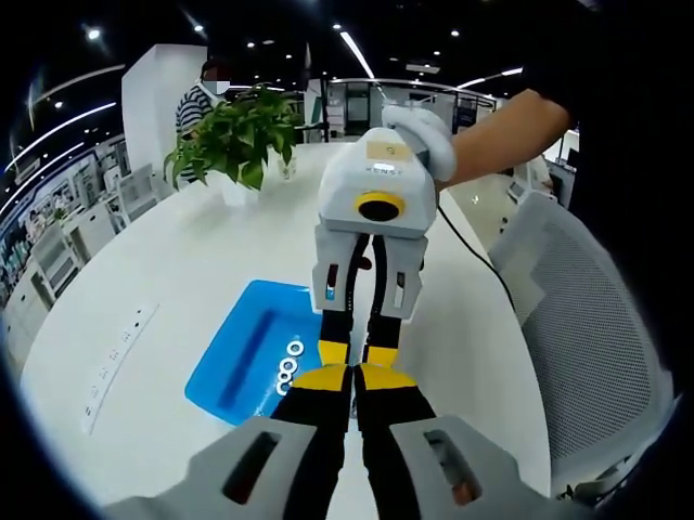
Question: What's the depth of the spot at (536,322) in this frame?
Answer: Approx. 253 mm

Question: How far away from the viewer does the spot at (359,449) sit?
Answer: Approx. 156 mm

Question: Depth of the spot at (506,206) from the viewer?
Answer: Approx. 2648 mm

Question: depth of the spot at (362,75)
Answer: Approx. 4513 mm

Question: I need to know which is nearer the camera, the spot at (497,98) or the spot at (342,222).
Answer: The spot at (342,222)

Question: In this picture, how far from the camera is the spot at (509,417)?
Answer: Approx. 157 mm

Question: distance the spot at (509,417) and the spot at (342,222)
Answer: Approx. 261 mm

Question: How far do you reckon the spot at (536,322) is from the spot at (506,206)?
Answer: Approx. 3189 mm

